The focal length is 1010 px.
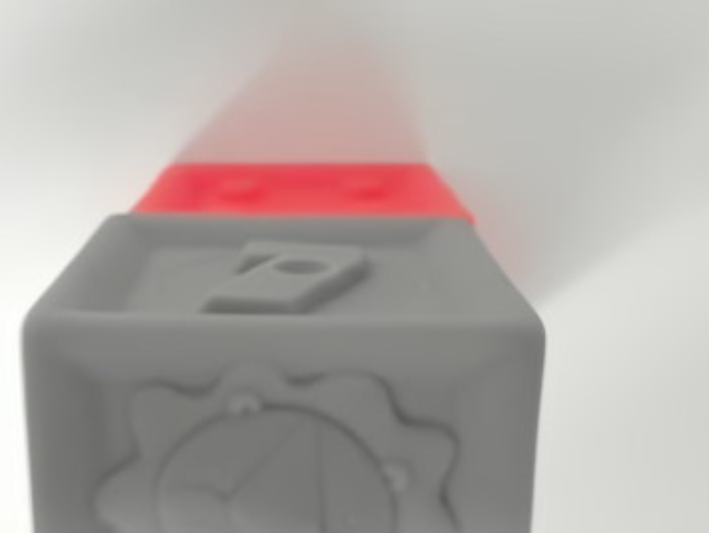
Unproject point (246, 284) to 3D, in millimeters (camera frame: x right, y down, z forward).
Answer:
(-13, 2, 124)

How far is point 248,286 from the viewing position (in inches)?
4.83

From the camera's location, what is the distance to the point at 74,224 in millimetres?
210

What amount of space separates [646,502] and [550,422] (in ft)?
0.098

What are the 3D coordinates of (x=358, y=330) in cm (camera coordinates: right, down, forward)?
(0.0, 0.7, 10.8)

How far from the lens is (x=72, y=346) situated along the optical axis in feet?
0.343

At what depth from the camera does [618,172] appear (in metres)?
0.212

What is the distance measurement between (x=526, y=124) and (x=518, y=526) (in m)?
0.112

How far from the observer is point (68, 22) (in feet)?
0.657

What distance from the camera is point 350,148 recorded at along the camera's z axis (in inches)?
8.21

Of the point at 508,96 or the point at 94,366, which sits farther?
the point at 508,96

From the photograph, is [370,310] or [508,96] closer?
[370,310]

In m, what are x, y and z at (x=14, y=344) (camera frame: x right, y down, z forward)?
(-0.075, 0.017, 0.219)

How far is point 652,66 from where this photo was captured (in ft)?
0.680

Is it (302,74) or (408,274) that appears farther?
(302,74)

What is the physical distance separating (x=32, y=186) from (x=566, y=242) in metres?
0.112

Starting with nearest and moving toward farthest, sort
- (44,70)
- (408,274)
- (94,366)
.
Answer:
1. (94,366)
2. (408,274)
3. (44,70)

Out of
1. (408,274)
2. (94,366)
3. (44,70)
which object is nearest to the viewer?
(94,366)

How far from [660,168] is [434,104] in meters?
0.048

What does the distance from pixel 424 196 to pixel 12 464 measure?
11.2cm

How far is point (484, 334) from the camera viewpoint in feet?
0.355

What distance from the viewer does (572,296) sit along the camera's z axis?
218 mm

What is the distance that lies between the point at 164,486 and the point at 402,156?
0.114m
